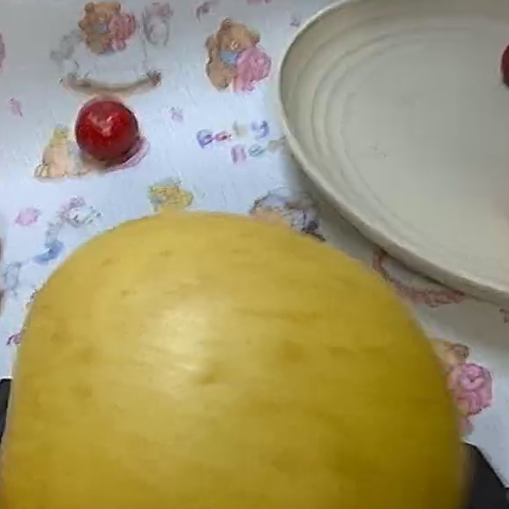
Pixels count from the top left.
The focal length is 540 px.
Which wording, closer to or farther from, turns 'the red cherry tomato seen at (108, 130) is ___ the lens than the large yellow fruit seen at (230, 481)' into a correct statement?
farther from
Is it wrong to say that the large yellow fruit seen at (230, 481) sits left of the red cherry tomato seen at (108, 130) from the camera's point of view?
yes
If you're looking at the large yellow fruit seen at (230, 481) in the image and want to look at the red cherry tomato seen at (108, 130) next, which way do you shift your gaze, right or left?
left
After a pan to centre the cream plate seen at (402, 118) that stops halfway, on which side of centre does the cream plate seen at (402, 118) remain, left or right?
right
